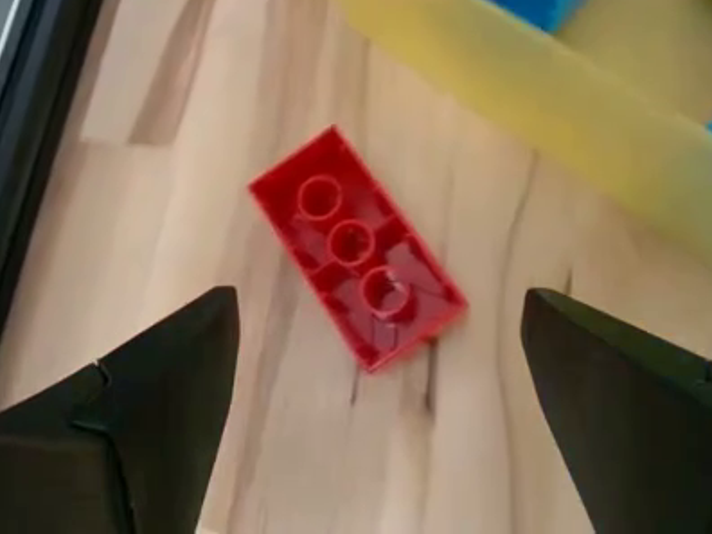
### Question for the scene: gripper goes 0.07 meters ahead in its facing direction — is the red brick still beyond it? Answer yes or no.
No.

### Sideways move to line up with the red brick, please.
0.004 meters left.

